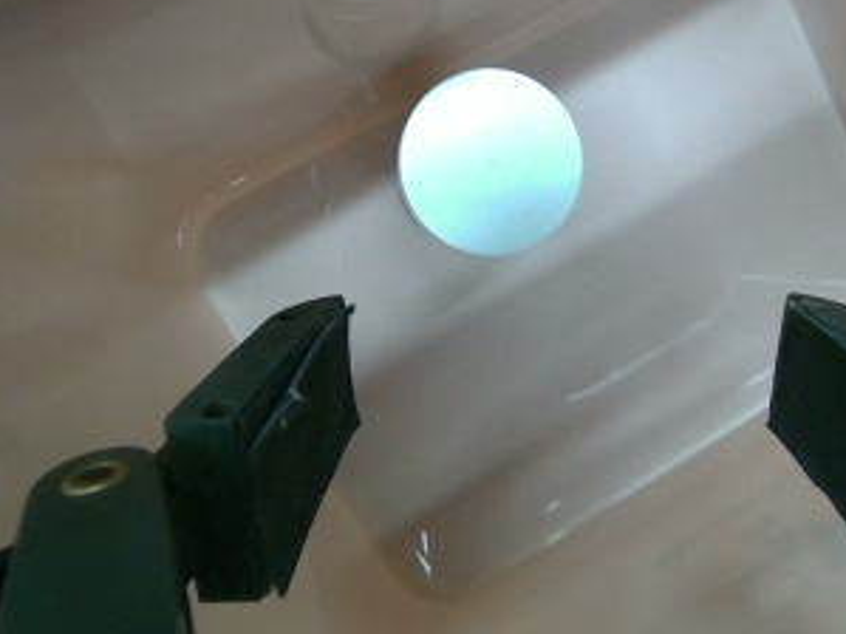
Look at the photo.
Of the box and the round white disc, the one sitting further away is the box.
